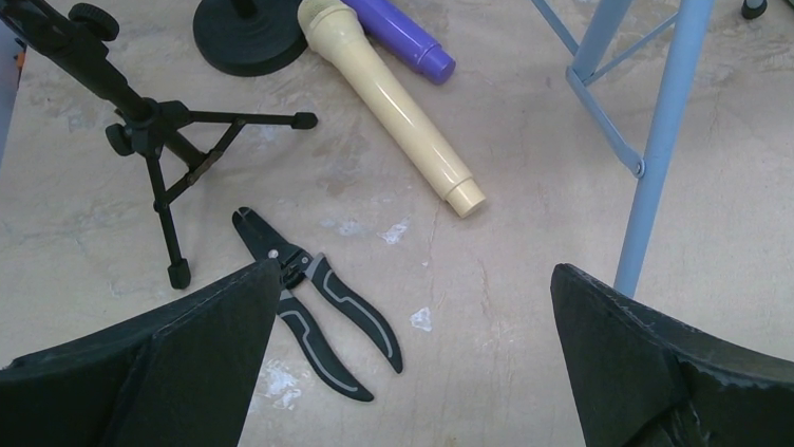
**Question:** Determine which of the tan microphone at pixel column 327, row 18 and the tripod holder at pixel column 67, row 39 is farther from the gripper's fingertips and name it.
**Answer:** The tan microphone.

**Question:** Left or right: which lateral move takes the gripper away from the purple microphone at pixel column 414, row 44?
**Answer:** Right.

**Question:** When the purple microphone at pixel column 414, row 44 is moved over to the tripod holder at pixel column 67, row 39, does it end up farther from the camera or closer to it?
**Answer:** Closer.

